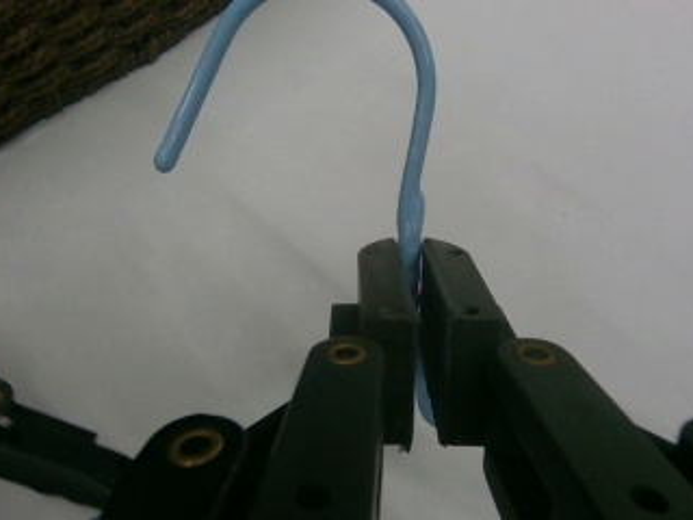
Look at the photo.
Of the surface at (x=100, y=50) and the surface at (x=256, y=360), which has the smaller depth? Use a full sentence.

Depth-wise, of the surface at (x=100, y=50) and the surface at (x=256, y=360), the nearer is the surface at (x=256, y=360).

Of the surface at (x=96, y=371) and the surface at (x=144, y=131), which has the smaller depth? Use a full sentence.

Depth-wise, of the surface at (x=96, y=371) and the surface at (x=144, y=131), the nearer is the surface at (x=96, y=371).

The surface at (x=672, y=219) is how far from the camera? In millimeters, please. Use a full sentence.

The camera sees the surface at (x=672, y=219) at a depth of 197 mm.

More than 100 mm between the camera and the surface at (x=241, y=336)?

Yes

Estimate the distance from the camera to the surface at (x=674, y=213). In millimeters, please. Use a full sentence.

Measured from the camera, the surface at (x=674, y=213) is 198 mm away.

How far would I have to move to get from the surface at (x=96, y=371) to the surface at (x=144, y=131) in a straight line? In millimeters, please. Use a full sentence.

Between the surface at (x=96, y=371) and the surface at (x=144, y=131), the distance is 116 mm.

How far is the surface at (x=100, y=50) from the surface at (x=672, y=219)? In millimeters, please. Use a full sentence.

From the surface at (x=100, y=50) to the surface at (x=672, y=219) it is 276 mm.

